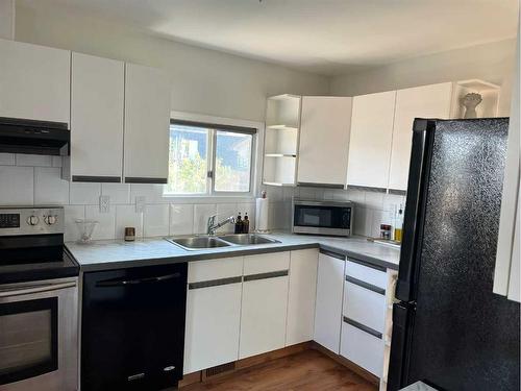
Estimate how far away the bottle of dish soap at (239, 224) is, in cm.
332.0
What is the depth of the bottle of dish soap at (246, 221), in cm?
334.8
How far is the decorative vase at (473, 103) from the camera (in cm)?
257.0
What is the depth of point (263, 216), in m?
3.40
